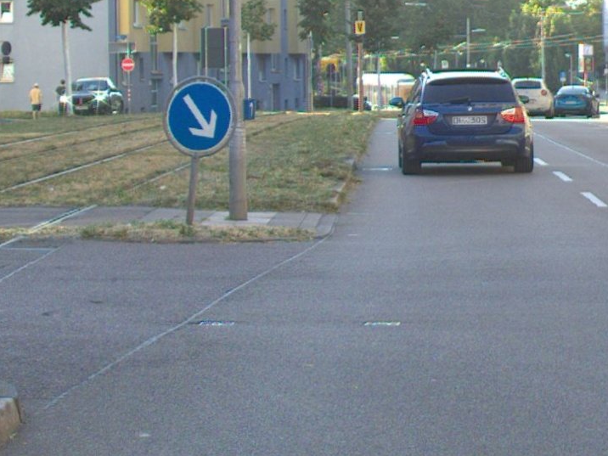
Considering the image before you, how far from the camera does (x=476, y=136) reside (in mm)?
38402

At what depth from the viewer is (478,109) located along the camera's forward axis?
38501mm

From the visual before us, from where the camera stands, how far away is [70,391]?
13.1 m

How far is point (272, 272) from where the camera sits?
20.6 metres

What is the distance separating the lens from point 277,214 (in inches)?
1117

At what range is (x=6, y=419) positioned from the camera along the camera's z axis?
11.3 metres

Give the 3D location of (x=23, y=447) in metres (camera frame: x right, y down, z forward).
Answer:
(-1.08, 0.84, 11.32)

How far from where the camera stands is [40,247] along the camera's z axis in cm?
2296

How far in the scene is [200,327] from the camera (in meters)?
16.4

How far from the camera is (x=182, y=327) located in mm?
16375
